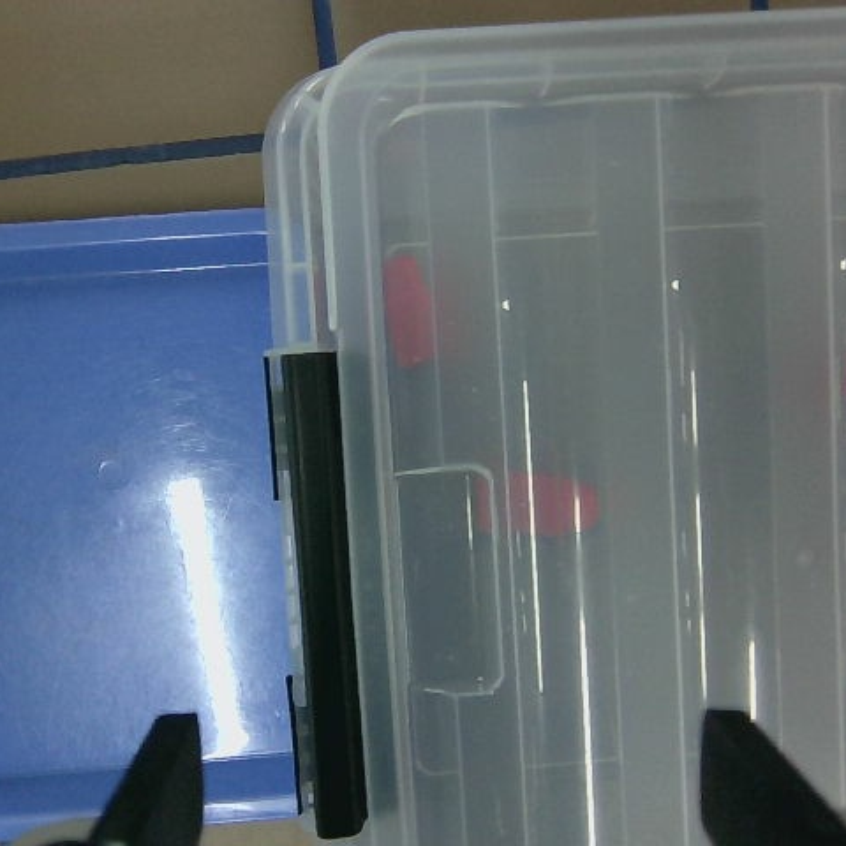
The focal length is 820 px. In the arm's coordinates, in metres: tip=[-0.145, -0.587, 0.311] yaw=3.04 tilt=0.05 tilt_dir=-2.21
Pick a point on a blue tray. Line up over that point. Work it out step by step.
Blue tray: at (48, 383)
Where the gripper would land: (415, 555)
Error right in the picture ≈ -0.197 m
Error up in the picture ≈ 0.065 m
Picture right, in the arm's axes = (cos(yaw), sin(yaw)) = (cos(3.04), sin(3.04)) = (-0.995, 0.101)
Picture up, in the arm's axes = (-sin(yaw), cos(yaw)) = (-0.101, -0.995)
Move = error right × picture right + error up × picture up = -0.197 × (-0.995, 0.101) + 0.065 × (-0.101, -0.995) = (0.189, -0.085) m
Goal = tip + move = (-0.145, -0.587) + (0.189, -0.085) = (0.044, -0.672) m
Distance to move = √(0.189² + (-0.085)²) = 0.207 m
Lined up already (within 0.02 m)? 0.207 ≥ 0.02, so no
